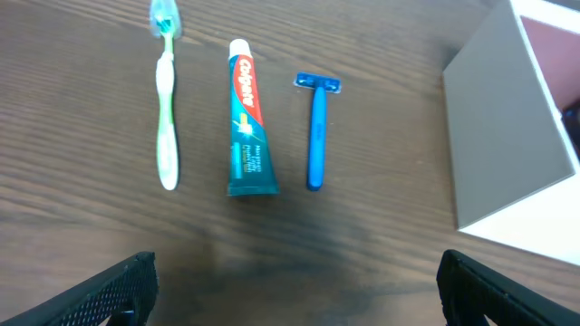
Input: Depth estimate for point [58, 167], please.
Output: Looks like 19.1 cm.
Input: What depth does the camera see the container located at [507, 136] at?
Output: I'd estimate 19.7 cm.
Input: For this image, determine the depth of the green toothbrush located at [167, 108].
Output: The green toothbrush located at [167, 108] sits about 22.4 cm away.
